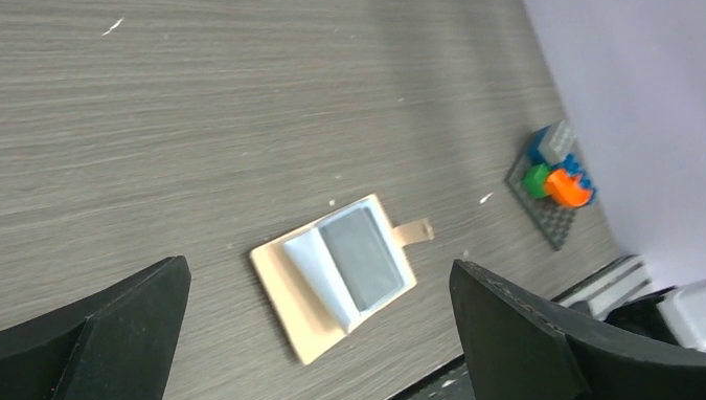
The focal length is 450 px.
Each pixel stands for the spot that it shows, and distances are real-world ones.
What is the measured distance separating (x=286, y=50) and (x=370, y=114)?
0.371 feet

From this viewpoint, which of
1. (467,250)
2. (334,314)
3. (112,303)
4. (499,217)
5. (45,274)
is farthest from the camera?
(499,217)

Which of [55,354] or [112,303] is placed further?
[112,303]

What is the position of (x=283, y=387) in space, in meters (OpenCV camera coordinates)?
(-0.056, 0.152, 0.359)

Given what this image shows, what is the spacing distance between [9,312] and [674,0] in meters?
0.851

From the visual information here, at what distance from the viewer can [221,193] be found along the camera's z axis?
37.3 cm

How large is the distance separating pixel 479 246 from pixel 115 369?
1.629ft

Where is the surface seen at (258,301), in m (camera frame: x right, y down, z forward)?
(-0.078, 0.083, 0.367)

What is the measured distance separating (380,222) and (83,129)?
27.4 cm

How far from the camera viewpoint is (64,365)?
75 millimetres

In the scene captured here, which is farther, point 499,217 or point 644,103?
point 644,103

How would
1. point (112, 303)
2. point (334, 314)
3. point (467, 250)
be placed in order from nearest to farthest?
1. point (112, 303)
2. point (334, 314)
3. point (467, 250)

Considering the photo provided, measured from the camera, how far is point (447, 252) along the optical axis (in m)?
0.511

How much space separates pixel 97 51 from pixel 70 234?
14.7cm

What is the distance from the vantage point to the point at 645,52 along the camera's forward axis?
69.9 centimetres

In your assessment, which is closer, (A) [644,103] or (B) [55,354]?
(B) [55,354]

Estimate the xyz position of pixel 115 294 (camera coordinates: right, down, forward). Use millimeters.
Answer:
(-56, 22, 102)

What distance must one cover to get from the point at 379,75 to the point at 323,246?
0.752 ft

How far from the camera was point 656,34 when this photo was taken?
2.255ft

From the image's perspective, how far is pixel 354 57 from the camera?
0.510 meters

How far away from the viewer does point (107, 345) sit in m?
0.090

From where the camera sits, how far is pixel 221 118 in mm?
393

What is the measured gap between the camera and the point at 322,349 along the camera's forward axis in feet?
1.243
